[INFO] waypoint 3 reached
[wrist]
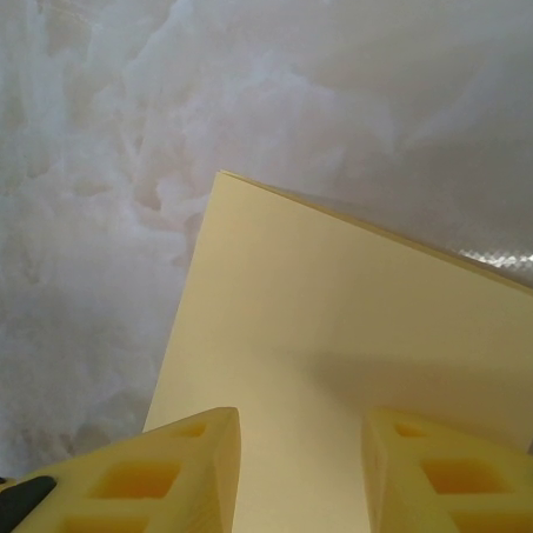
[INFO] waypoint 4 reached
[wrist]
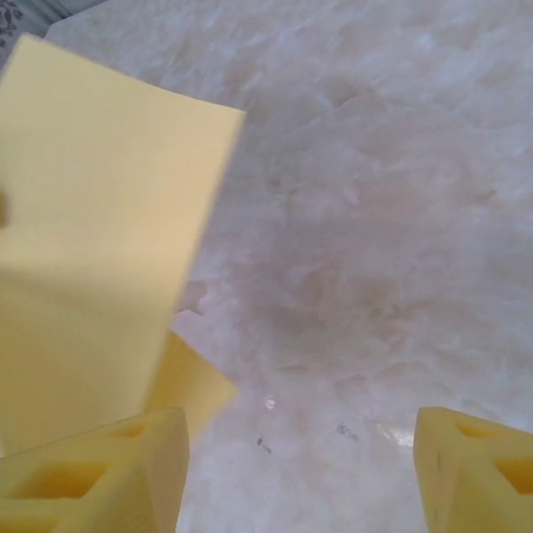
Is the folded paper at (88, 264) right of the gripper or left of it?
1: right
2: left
2
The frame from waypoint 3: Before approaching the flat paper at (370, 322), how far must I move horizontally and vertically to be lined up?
15 mm right, 15 mm up
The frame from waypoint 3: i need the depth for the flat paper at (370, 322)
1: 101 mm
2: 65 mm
1
